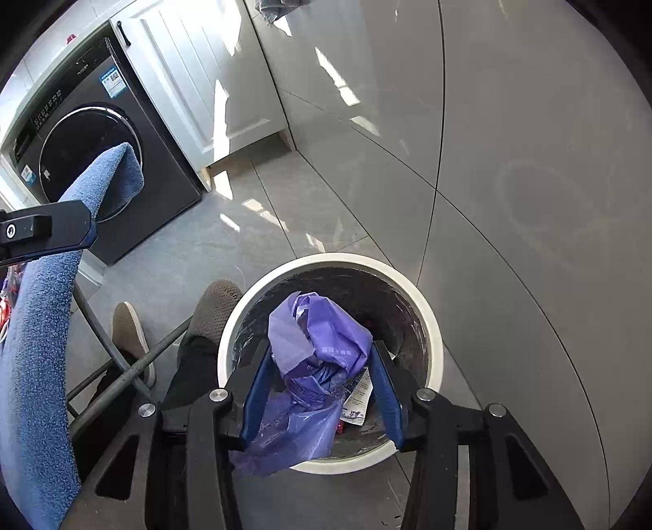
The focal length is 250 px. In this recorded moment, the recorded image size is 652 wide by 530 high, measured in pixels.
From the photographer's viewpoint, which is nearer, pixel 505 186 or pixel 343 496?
pixel 505 186

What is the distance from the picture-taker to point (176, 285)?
72.0 centimetres

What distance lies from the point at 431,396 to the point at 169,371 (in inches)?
28.12

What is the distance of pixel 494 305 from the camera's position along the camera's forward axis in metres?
0.265

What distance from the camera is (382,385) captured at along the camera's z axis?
0.092 metres

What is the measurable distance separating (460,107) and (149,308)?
3.029 feet

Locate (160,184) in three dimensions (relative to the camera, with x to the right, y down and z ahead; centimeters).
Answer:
(-60.9, -37.5, 75.2)

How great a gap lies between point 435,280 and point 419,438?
15.32 inches

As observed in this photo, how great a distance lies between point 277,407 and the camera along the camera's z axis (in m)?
0.111

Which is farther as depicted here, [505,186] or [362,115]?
[362,115]

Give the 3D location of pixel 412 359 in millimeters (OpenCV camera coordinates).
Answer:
(115, 95, 292)

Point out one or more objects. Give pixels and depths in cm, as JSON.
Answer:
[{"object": "bin", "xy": [432, 351], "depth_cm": 23.1}]

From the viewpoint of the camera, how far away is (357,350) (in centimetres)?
11.1

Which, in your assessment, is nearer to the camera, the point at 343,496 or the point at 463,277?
the point at 463,277

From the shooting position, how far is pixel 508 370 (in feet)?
0.898

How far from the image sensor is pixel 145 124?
552 millimetres

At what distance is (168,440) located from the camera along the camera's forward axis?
5.9cm

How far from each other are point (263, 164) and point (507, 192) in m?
0.969
